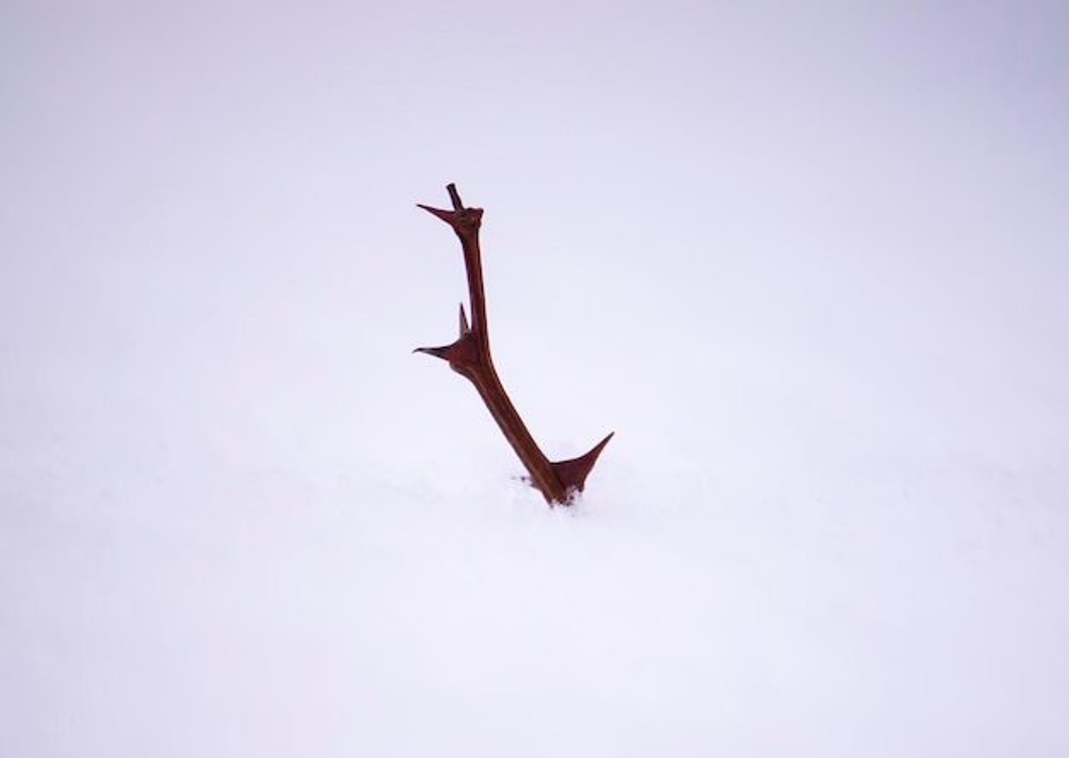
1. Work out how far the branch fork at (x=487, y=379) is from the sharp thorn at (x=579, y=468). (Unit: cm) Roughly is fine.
The distance is about 3 centimetres.
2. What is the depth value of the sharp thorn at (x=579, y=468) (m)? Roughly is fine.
It's 0.23 metres away.
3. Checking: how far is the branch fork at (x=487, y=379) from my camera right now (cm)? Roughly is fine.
The depth is 21 centimetres.
